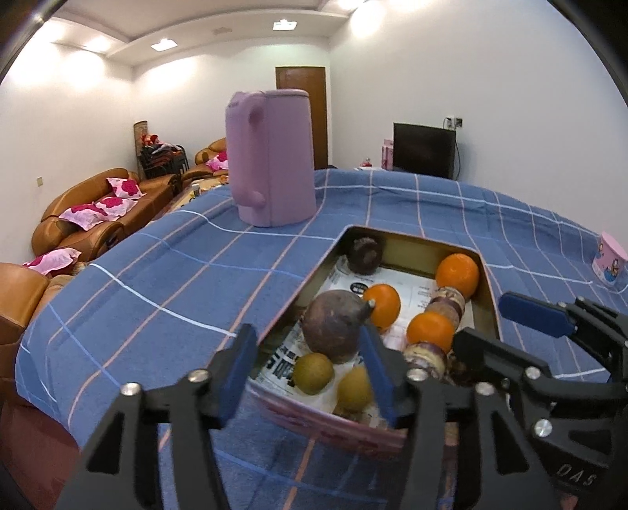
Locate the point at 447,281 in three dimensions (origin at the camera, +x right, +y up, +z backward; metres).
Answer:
(0.133, -0.012, -0.201)

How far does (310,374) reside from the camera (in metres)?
0.136

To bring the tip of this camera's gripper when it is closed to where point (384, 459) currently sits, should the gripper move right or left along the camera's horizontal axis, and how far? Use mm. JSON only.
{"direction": "right", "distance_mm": 44}

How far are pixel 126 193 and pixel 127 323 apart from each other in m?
2.798

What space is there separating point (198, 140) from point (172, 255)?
4.157 meters

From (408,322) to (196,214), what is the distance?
349mm

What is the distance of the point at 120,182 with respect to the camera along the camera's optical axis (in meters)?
2.091

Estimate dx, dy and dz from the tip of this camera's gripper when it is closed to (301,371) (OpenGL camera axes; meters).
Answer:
(-0.003, -0.028, -0.007)

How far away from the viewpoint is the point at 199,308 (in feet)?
0.704

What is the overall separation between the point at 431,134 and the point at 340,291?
71.13 inches

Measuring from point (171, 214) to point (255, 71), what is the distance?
166.49 inches

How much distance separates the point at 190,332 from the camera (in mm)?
189

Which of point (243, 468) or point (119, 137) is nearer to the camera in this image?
point (243, 468)

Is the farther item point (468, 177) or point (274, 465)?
point (468, 177)

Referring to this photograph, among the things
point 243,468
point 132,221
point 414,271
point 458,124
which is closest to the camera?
point 243,468

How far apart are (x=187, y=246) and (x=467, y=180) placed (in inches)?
69.45

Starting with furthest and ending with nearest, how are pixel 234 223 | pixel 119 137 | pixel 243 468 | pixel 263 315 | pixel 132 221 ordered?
pixel 119 137
pixel 132 221
pixel 234 223
pixel 263 315
pixel 243 468

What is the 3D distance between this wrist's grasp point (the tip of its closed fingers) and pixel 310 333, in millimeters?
24

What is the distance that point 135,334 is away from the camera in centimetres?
17.7

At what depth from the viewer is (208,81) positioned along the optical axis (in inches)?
113.29

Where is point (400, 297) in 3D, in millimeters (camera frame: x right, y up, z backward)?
(92, -29, -222)

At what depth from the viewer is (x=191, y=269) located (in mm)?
268

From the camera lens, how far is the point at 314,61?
3070mm

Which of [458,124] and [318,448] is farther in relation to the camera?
[458,124]

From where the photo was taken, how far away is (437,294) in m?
0.179

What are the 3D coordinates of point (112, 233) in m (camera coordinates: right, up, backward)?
(-1.551, 0.277, -1.432)

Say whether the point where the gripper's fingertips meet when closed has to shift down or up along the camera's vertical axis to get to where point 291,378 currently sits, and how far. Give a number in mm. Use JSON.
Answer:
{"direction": "down", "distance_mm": 41}
